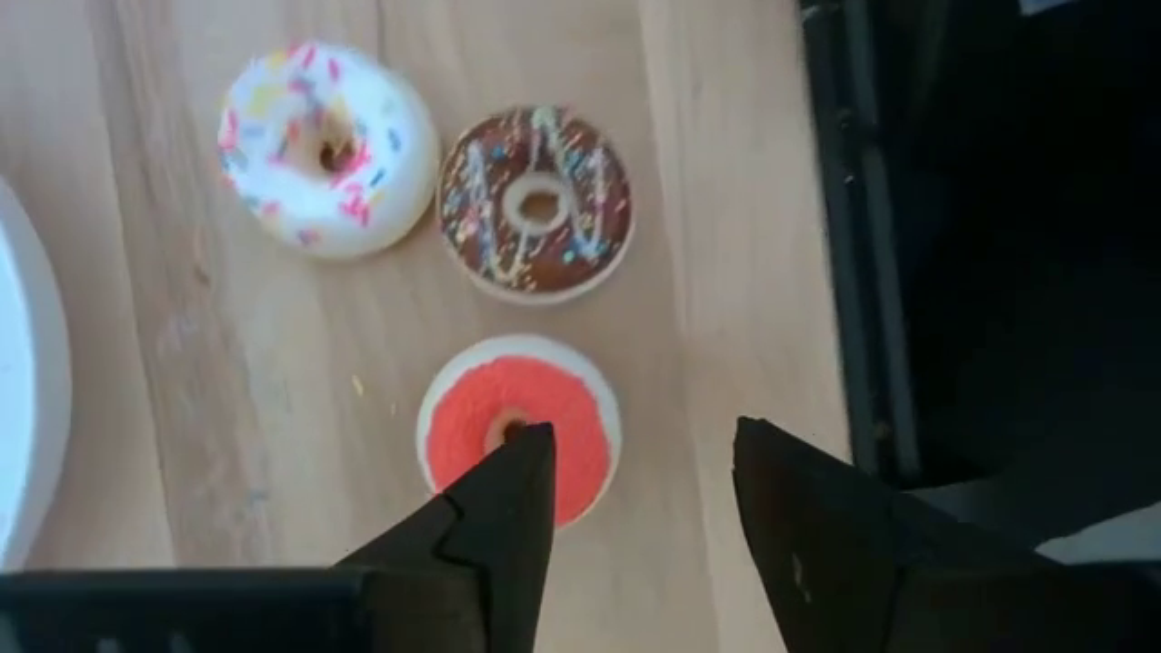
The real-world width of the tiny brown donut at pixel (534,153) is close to 0.046 meters.
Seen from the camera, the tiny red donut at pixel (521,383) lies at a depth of 0.139 meters.
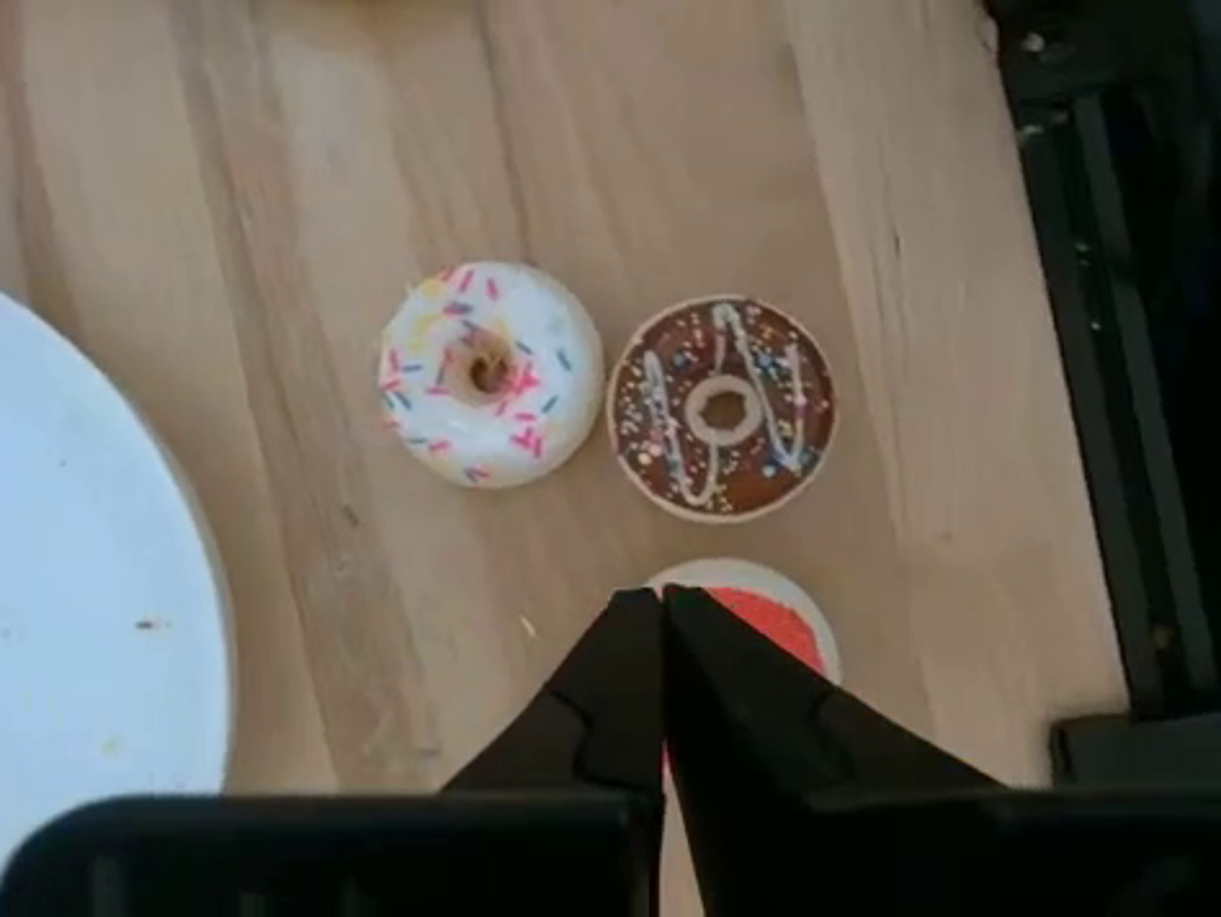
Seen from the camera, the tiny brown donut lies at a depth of 0.176 meters.
